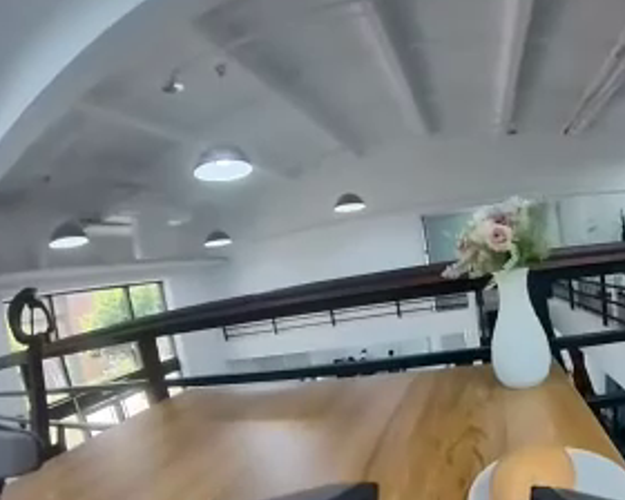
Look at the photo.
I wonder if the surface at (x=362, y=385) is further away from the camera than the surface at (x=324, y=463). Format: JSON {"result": true}
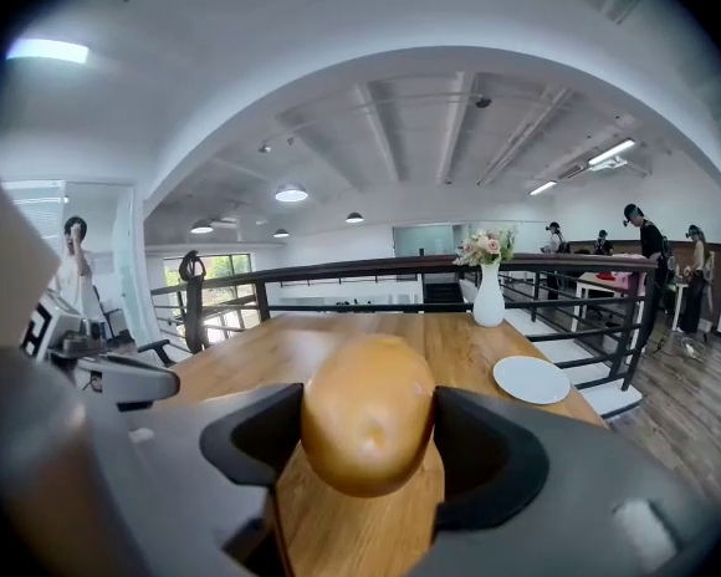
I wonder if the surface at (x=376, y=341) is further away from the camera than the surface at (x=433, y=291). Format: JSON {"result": false}
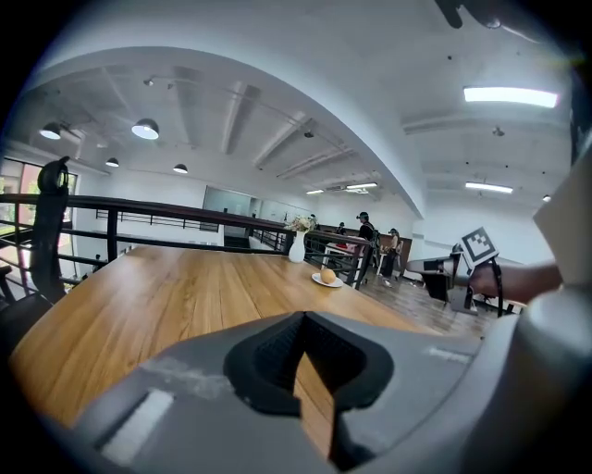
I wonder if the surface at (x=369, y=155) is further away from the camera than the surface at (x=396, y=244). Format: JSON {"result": false}
